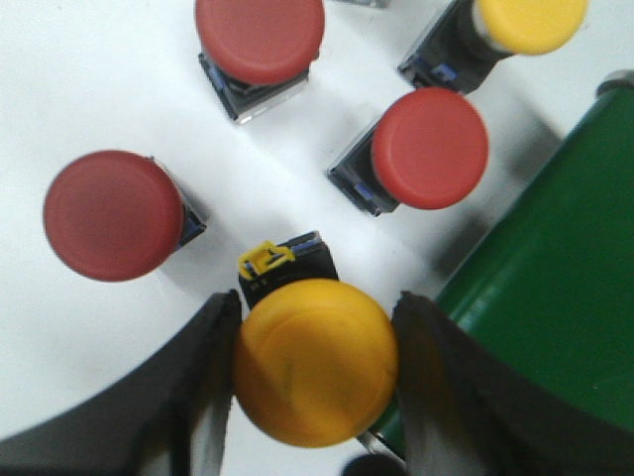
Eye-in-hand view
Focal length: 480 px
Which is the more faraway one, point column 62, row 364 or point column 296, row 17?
point column 62, row 364
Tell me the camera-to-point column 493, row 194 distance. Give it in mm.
approximately 238 millimetres
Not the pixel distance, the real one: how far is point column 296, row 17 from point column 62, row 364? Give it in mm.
approximately 173 millimetres
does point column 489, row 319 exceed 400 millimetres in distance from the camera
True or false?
false
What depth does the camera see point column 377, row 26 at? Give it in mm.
approximately 227 millimetres
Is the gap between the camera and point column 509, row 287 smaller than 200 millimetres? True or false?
true
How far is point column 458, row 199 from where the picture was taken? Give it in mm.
approximately 158 millimetres
